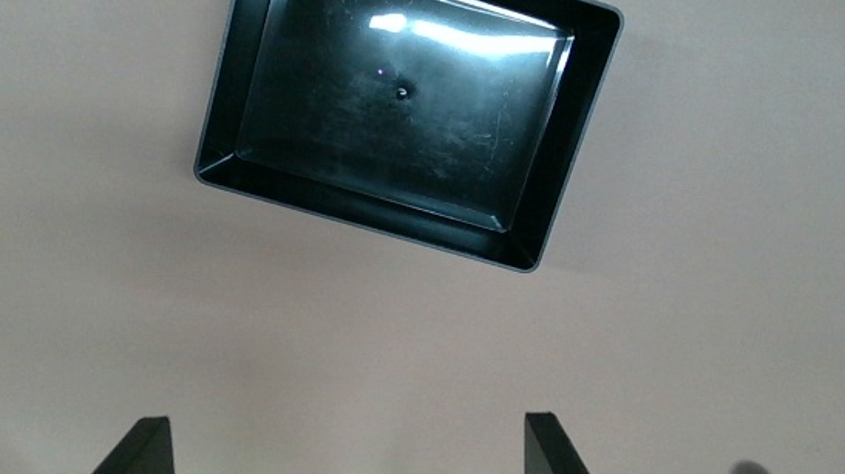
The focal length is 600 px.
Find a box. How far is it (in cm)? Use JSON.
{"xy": [237, 65], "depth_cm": 55.3}
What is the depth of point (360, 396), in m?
0.681
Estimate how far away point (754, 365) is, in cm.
66.3
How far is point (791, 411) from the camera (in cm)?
67.4
